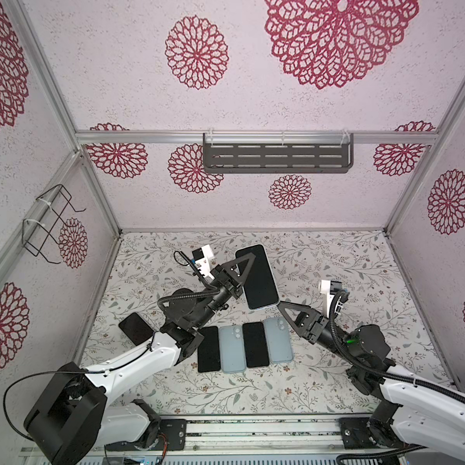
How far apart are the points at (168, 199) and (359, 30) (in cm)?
80.6
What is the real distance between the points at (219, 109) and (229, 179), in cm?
26.5
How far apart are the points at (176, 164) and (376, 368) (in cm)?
87.8
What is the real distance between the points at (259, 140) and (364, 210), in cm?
58.0
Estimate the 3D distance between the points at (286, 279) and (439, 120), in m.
0.715
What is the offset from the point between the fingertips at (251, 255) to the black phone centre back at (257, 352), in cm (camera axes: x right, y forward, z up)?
2.4, 20.9, -29.7
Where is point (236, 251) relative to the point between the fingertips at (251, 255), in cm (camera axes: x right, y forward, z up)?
-3.6, 0.0, 0.9
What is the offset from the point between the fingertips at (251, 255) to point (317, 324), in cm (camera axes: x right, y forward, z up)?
13.5, -7.7, -14.6
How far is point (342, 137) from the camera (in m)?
0.932
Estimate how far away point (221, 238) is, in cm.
120.8
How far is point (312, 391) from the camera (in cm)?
83.0
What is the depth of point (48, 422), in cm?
42.7
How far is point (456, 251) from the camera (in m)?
0.907
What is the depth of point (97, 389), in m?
0.431
